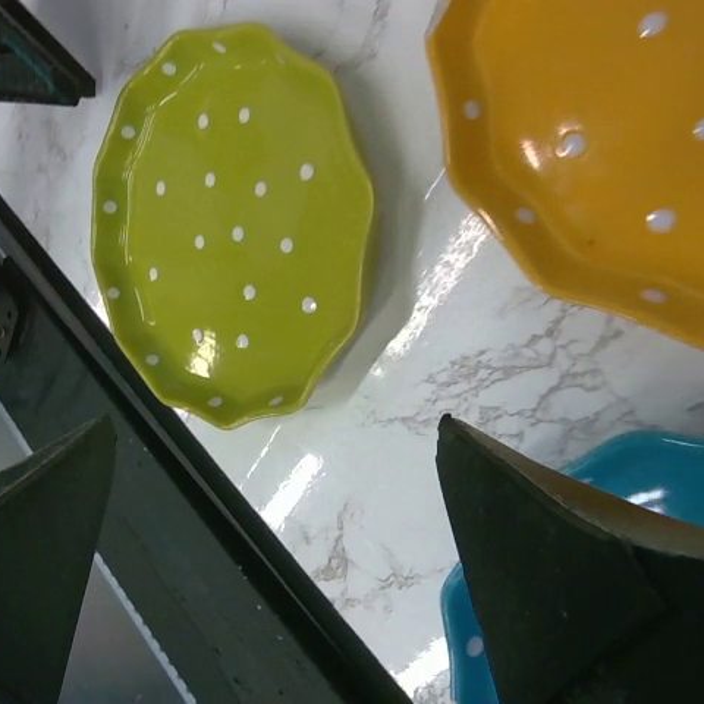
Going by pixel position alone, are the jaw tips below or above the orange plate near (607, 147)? below
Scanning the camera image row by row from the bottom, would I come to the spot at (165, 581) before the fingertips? yes
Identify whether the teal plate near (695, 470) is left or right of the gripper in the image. right
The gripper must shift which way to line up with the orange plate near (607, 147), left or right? right
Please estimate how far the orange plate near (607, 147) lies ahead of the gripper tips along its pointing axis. about 0.089 metres
